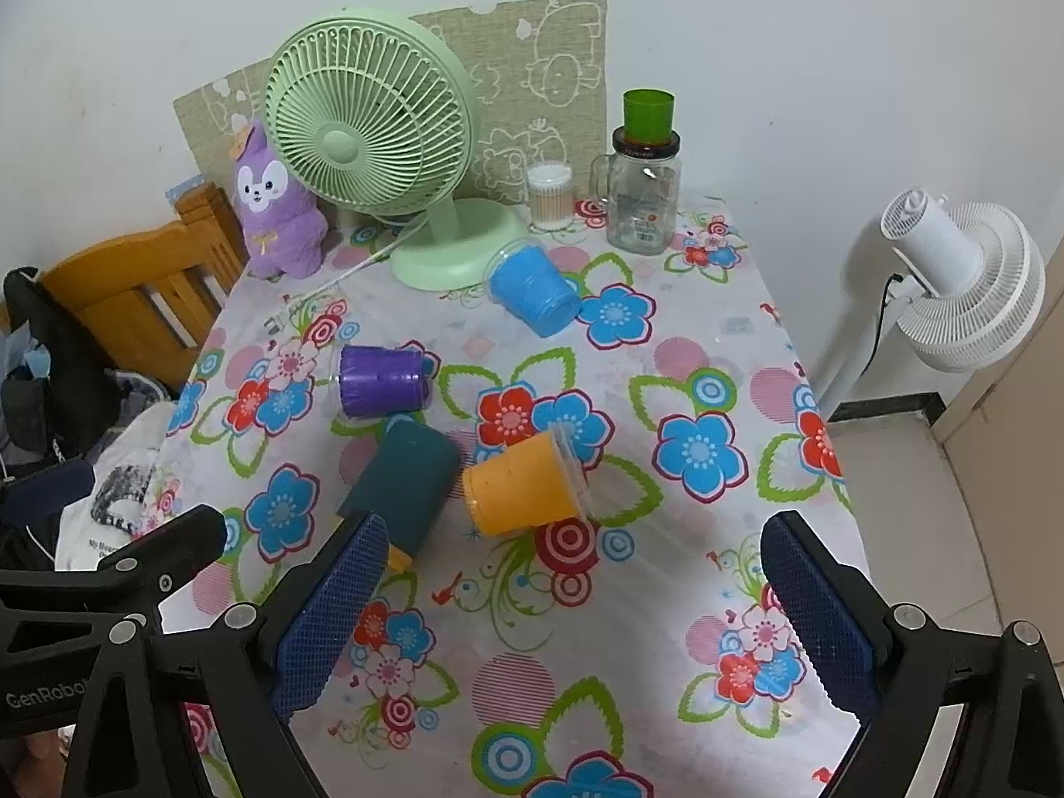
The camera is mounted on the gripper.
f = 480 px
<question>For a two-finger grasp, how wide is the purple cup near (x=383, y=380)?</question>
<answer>Roughly 5.7cm</answer>
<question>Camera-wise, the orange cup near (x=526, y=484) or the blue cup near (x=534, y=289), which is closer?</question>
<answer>The orange cup</answer>
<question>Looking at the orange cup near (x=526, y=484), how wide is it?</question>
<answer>Roughly 6.0cm</answer>
